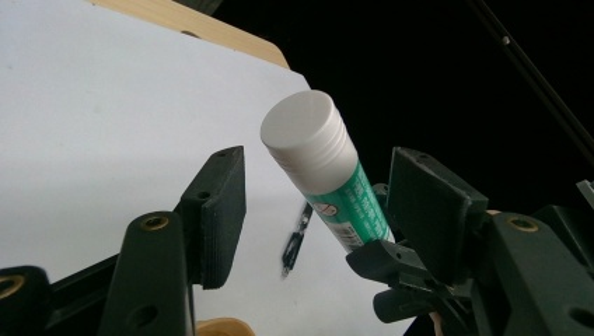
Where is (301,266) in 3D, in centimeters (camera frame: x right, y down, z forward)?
(0.6, 11.8, 36.6)

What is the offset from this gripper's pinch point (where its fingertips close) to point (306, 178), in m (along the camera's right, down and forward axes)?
(-0.007, 0.001, -0.009)

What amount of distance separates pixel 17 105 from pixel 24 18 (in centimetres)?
9.7

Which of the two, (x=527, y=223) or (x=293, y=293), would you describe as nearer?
(x=527, y=223)

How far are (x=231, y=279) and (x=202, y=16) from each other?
43.5 centimetres

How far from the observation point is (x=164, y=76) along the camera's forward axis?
0.35m

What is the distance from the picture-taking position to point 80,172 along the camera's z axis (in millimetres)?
239

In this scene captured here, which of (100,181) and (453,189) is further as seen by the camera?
(100,181)

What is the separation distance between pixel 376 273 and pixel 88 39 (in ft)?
1.13

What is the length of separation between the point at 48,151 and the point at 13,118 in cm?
3.3

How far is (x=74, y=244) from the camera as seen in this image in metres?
0.21

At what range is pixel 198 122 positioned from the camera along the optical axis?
35.9 centimetres

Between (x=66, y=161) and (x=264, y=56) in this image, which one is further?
(x=264, y=56)

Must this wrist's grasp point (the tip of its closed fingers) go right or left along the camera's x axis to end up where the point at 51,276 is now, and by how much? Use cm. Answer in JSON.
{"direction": "left", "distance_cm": 17.0}

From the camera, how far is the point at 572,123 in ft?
2.75

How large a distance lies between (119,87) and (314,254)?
0.29m

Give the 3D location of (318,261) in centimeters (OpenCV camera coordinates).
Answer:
(2.8, 12.0, 39.3)

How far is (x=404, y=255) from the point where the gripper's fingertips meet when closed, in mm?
58

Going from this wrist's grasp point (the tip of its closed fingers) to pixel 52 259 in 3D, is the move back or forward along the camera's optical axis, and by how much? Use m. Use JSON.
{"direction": "forward", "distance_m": 0.089}

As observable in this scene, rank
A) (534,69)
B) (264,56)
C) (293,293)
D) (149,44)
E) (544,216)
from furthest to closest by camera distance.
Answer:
(534,69) → (264,56) → (149,44) → (293,293) → (544,216)

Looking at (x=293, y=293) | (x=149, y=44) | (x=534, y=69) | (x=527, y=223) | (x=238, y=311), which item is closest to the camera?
(x=527, y=223)

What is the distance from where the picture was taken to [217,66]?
0.44 meters

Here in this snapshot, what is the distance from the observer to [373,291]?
447 mm

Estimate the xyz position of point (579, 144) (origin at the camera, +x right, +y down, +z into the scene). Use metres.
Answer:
(0.779, -0.065, 0.833)

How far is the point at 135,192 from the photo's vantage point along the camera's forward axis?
263 mm

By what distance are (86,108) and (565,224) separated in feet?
1.18

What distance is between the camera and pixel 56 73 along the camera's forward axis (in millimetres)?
264
